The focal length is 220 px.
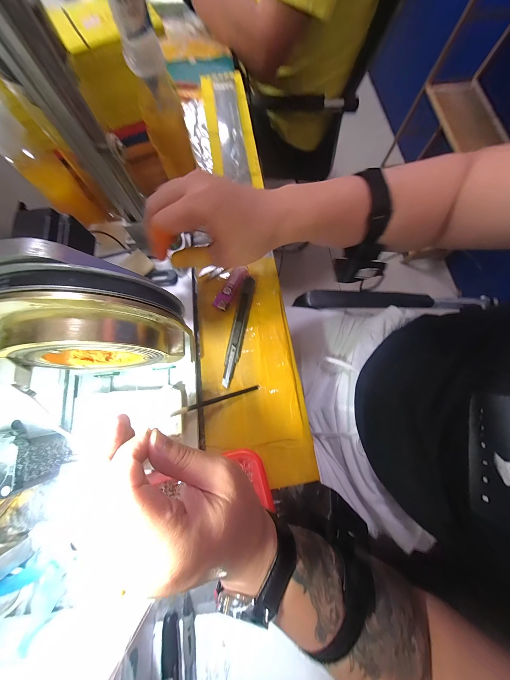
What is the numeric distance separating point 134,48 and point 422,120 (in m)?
1.465

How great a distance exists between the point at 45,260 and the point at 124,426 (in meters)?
0.107

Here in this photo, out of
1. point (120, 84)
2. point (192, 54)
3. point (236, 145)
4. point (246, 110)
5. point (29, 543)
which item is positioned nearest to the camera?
point (29, 543)

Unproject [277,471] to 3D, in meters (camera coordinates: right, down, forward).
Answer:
(0.028, 0.160, 0.271)

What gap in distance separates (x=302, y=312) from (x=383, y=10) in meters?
0.881

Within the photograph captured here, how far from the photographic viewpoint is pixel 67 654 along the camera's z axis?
186mm

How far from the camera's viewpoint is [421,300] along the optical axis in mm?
494

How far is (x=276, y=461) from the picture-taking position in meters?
0.274

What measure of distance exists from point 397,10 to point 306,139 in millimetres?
356

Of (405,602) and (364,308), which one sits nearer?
(405,602)

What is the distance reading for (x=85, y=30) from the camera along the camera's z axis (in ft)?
0.852

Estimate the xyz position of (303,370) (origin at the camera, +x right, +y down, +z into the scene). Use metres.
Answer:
(0.101, 0.063, 0.465)

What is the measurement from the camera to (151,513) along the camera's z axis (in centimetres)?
11.5

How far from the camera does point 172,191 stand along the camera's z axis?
0.647ft

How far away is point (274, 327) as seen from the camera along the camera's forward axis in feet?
1.038

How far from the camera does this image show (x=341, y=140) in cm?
136.6

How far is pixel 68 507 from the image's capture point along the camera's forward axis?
0.281m

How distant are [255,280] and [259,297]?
0.106ft

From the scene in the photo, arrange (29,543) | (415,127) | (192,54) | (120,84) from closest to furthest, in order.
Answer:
(29,543), (120,84), (192,54), (415,127)

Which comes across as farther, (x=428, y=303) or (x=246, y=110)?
(x=428, y=303)

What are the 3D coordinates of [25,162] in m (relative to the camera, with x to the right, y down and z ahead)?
(-0.280, -0.218, 0.272)

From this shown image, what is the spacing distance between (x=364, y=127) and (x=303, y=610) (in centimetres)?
195.7

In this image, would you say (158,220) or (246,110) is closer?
(158,220)
